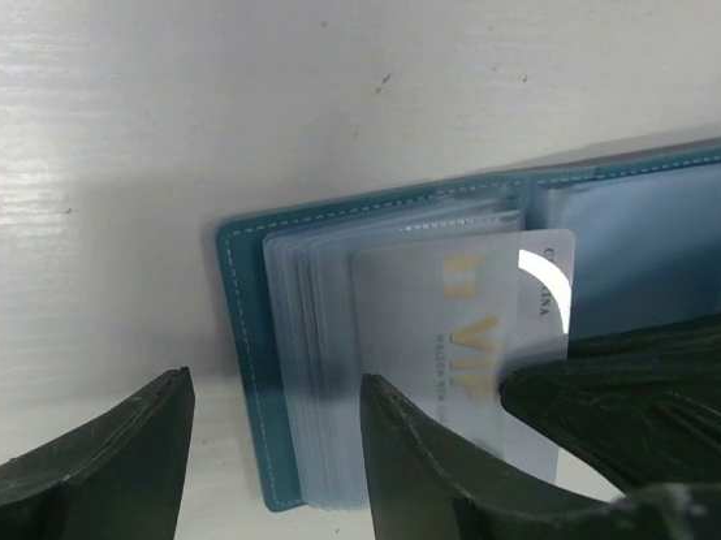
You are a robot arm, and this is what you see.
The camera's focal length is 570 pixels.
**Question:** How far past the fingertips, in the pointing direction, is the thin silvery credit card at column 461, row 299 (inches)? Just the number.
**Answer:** 0.6

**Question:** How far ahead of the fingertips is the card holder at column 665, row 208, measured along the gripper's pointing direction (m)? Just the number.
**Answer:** 0.038

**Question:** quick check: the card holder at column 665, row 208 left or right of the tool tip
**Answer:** right

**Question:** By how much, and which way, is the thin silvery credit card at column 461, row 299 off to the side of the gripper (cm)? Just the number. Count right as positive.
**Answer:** 4.8

